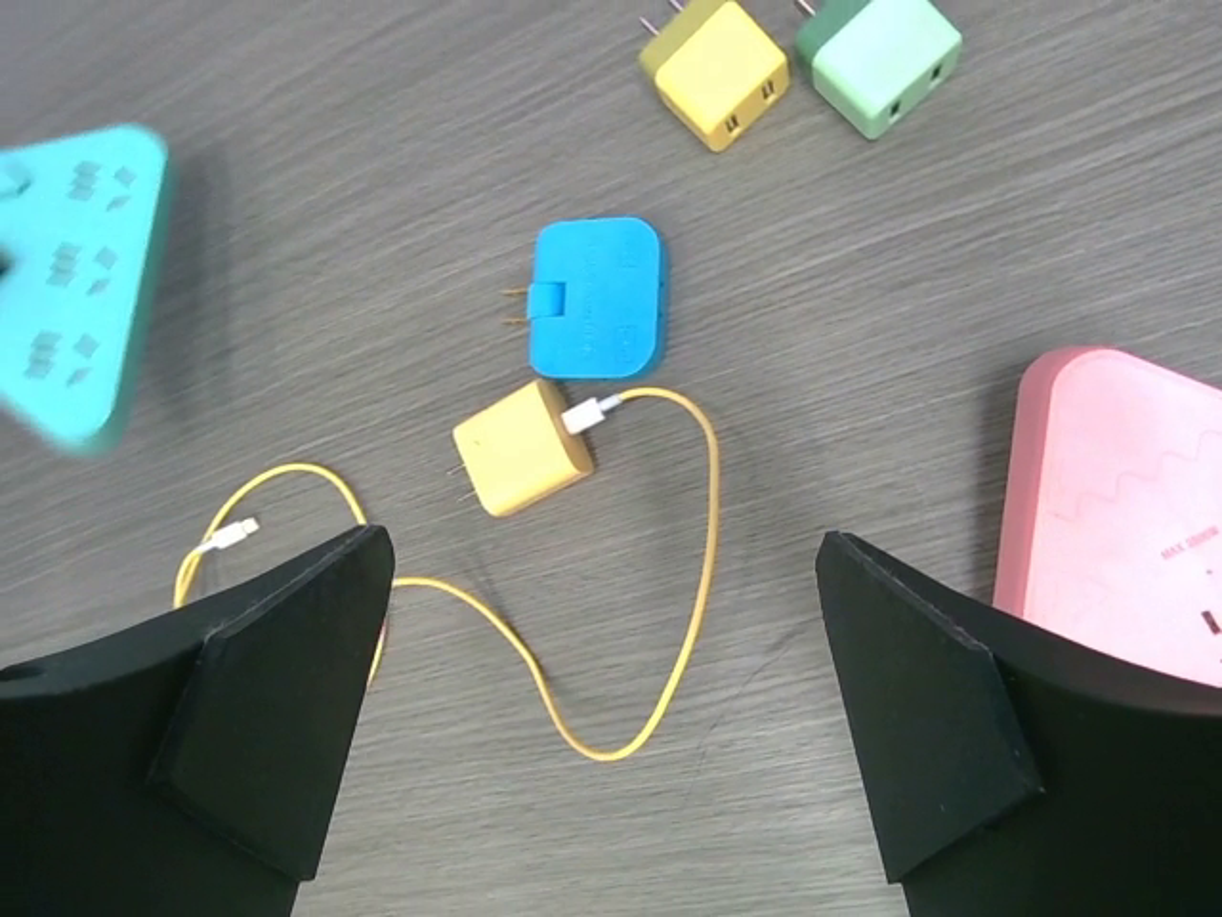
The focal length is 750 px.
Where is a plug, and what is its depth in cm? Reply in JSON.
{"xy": [875, 56], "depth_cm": 25.9}
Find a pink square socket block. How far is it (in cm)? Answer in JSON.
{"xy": [1110, 562], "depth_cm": 21.7}
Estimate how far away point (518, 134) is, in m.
0.331
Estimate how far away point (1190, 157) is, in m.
0.250
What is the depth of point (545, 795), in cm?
31.4
